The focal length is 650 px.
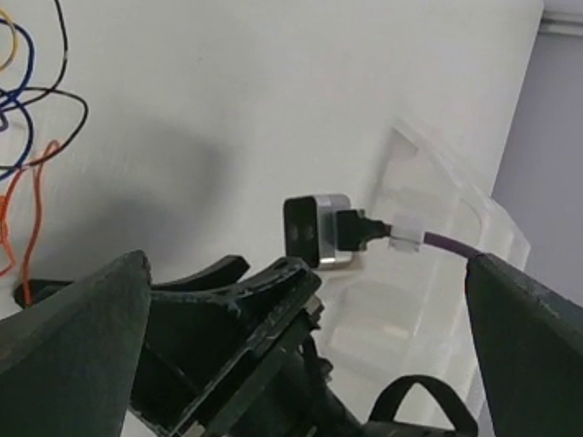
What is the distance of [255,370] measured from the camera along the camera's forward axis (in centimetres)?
29.1

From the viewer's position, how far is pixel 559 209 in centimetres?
93.3

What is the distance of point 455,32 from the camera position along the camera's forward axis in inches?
26.23

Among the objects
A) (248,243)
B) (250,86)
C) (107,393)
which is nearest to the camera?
(107,393)

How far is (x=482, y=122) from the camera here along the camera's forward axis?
2.666 feet

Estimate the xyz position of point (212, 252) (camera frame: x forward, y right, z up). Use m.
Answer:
(0.424, -0.051, -0.021)

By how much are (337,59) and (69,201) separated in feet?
0.816

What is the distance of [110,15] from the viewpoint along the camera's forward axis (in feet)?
1.014

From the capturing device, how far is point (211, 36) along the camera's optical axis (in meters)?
0.369

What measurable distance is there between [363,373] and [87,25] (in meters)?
0.396

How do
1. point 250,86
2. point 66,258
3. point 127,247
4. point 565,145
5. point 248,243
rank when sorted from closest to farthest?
1. point 66,258
2. point 127,247
3. point 250,86
4. point 248,243
5. point 565,145

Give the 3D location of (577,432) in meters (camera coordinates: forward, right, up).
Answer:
(0.086, 0.038, -0.029)

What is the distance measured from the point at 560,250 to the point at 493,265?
872mm

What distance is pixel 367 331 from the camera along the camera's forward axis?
592 mm

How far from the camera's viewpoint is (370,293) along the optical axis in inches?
23.44

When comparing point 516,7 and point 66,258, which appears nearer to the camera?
point 66,258

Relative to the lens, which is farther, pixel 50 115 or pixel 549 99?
pixel 549 99

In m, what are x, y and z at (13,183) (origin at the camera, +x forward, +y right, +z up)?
(0.290, -0.124, 0.016)

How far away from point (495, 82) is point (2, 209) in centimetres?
68.1

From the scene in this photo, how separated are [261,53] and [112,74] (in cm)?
12.1

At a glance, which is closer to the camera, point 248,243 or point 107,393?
point 107,393

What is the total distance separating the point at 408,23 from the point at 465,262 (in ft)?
0.811

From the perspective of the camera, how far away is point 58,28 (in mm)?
288
